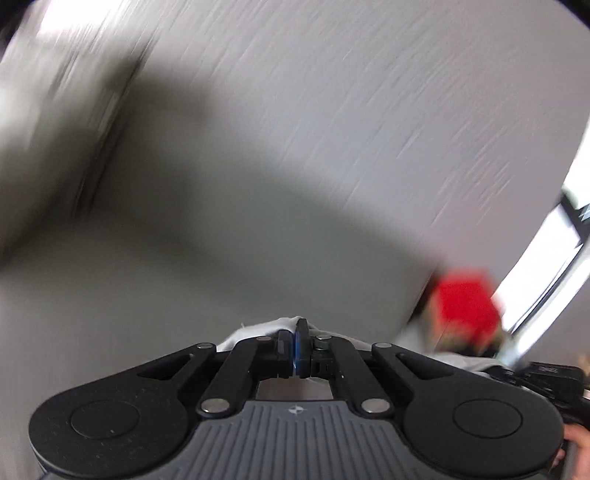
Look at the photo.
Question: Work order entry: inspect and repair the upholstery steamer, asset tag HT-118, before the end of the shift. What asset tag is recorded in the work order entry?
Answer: HT-118

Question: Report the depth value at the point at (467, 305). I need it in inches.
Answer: 23.6

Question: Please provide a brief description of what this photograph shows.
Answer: A black gripper is positioned at a piece of white fabric in front of a grey upholstered surface, with a blurred red object and a second black device visible to the right.

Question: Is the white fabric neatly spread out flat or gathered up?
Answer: The white fabric is gathered up.

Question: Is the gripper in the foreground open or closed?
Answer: The gripper is closed, with its fingertips together.

